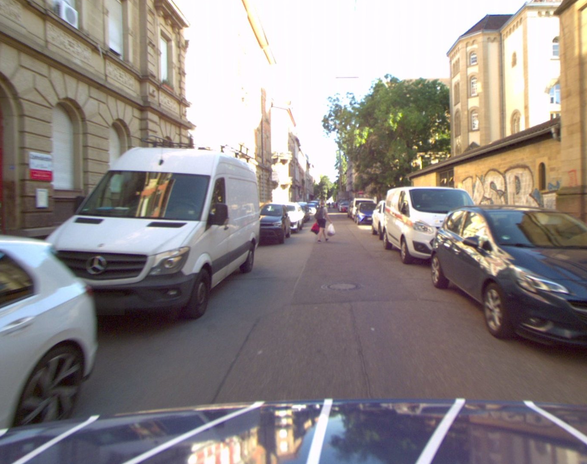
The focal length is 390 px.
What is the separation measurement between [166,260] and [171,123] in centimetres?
1039

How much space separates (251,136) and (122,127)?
19064mm

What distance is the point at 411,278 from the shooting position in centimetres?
794

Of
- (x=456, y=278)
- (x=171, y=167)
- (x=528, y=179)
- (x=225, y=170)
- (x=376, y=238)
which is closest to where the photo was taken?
(x=456, y=278)

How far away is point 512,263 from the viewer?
4.14 metres

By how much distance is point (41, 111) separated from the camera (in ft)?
27.1

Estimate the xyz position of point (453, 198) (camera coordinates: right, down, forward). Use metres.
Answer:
(4.51, -0.92, 10.42)

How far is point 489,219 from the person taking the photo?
5.13 meters

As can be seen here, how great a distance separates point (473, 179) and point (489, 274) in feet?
47.2

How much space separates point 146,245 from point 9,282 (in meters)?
2.31

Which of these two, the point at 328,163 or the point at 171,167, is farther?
the point at 328,163

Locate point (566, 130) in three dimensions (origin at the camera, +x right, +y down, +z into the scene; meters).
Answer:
(7.12, -2.63, 9.33)

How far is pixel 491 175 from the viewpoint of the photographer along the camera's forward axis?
15.1 metres

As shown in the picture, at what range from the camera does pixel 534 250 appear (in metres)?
5.47

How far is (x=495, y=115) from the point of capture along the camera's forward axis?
28630 millimetres

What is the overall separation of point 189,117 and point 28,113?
354 inches

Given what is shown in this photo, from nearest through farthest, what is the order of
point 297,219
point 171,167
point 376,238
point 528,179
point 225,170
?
1. point 171,167
2. point 225,170
3. point 528,179
4. point 376,238
5. point 297,219

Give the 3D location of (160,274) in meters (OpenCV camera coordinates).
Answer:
(-1.57, 0.49, 4.93)

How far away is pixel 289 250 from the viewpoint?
46.0 ft

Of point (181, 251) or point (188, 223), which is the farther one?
point (188, 223)

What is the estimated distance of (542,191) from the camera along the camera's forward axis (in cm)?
1142

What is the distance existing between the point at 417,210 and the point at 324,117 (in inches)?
1271

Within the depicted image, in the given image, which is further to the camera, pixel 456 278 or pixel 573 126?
pixel 573 126
